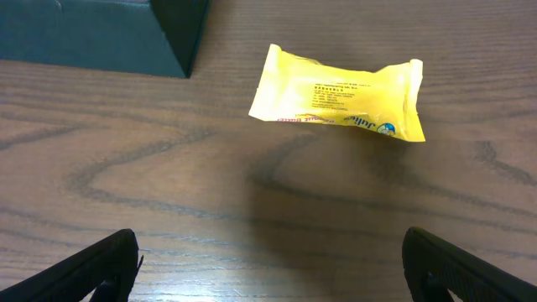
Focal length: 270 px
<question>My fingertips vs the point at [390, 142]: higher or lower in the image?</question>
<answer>Lower.</answer>
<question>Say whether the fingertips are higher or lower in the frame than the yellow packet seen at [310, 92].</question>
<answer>Lower.</answer>
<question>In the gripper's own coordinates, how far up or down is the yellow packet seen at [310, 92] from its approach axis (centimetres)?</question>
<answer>Up by 2.6 centimetres.</answer>
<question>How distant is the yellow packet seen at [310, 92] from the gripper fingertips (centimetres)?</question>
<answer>13.7 centimetres.</answer>
